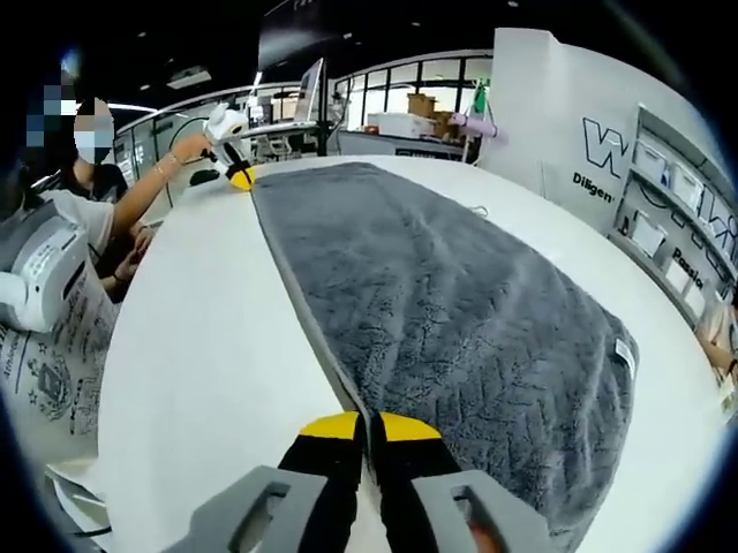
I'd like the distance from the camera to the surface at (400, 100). 369 centimeters.
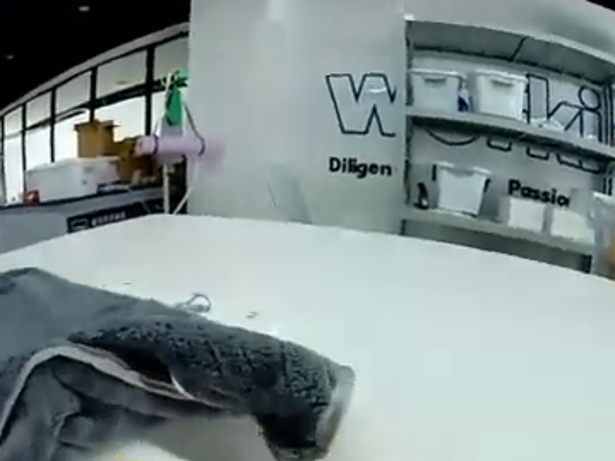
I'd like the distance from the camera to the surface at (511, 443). 18 centimeters.
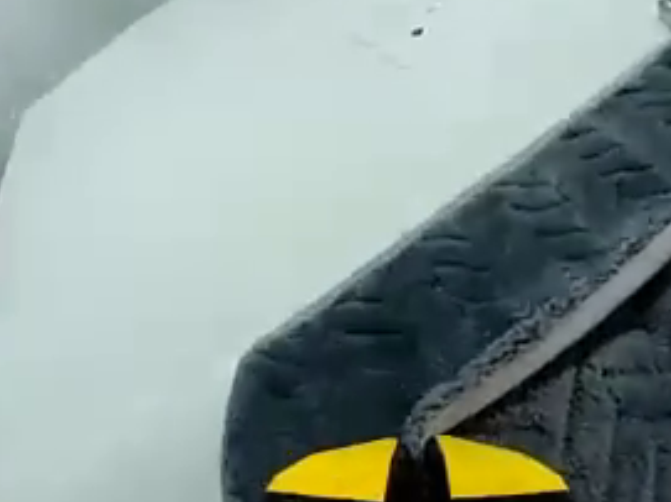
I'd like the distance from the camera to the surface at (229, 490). 20 centimeters.
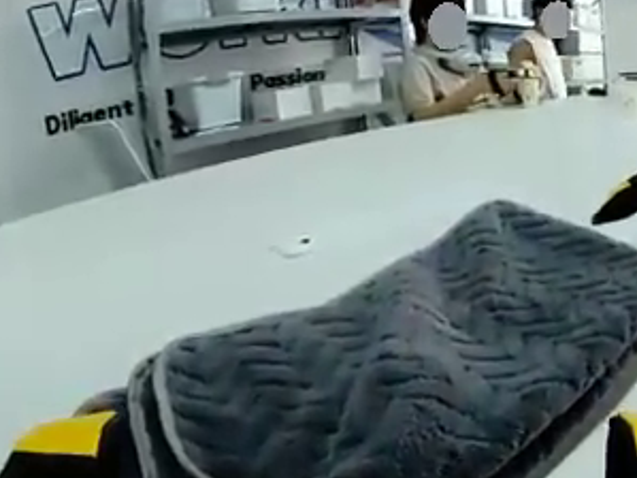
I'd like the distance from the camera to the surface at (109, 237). 60 centimeters.
